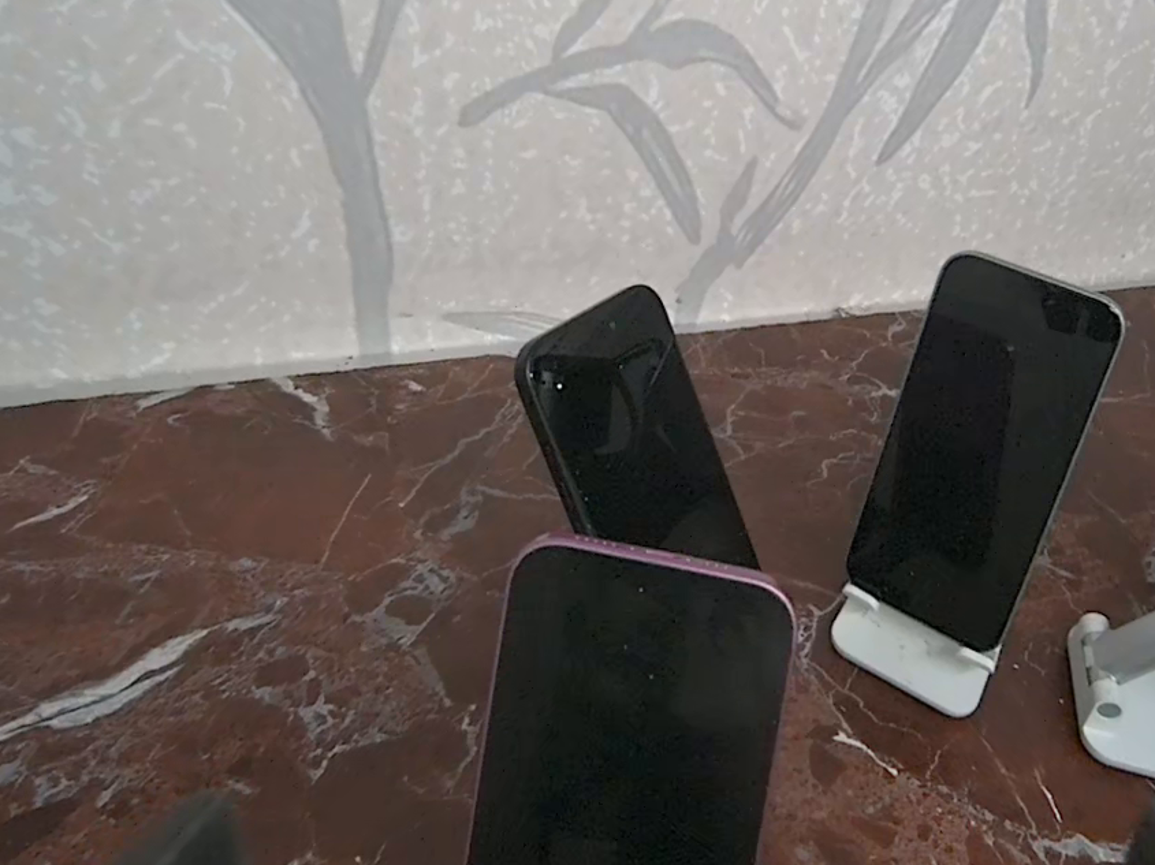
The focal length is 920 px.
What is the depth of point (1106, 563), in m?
0.467
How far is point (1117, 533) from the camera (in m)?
0.485
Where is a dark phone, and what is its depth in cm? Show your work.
Pixel: (1014, 349)
Edge pixels: (911, 617), (1041, 278)
Size in the image = sqrt((1041 - 911)^2 + (617 - 278)^2) = 363 px
Physical size: about 14.3 cm
Depth = focal length * physical size / size in the image = 920 * 14.3 / 363 = 36.2 cm
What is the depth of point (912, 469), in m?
0.385
